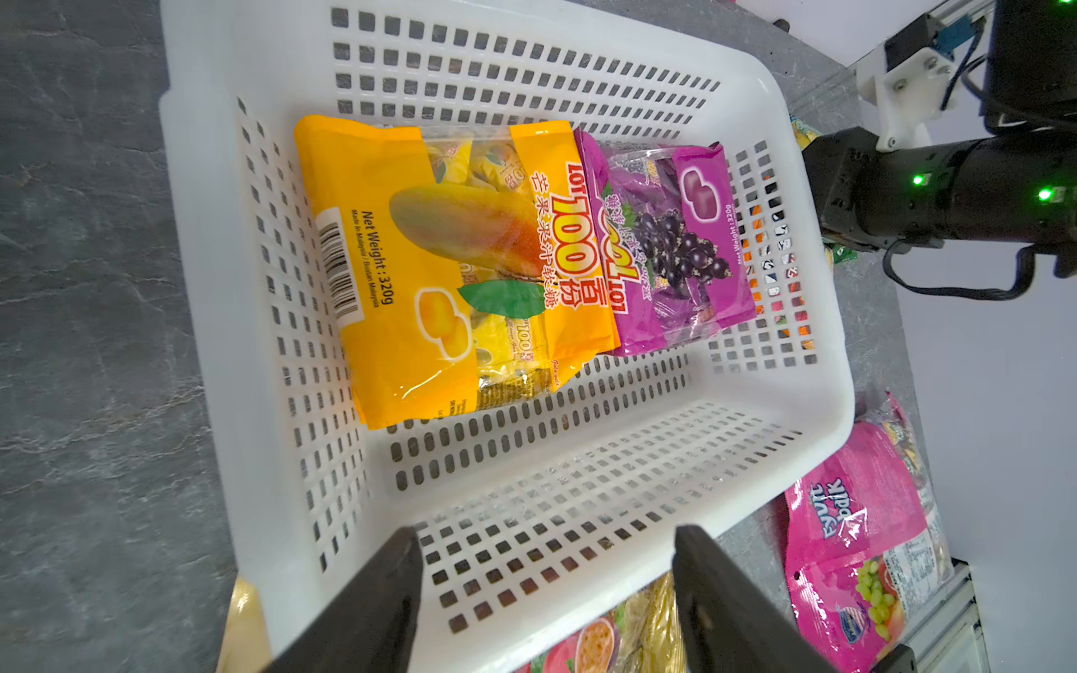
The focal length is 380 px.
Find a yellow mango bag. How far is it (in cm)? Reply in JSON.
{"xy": [465, 279], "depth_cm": 18.6}
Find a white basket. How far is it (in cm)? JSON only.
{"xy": [547, 492], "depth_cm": 22.8}
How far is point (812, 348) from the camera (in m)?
0.282
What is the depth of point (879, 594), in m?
0.383
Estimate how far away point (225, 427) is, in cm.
11.1
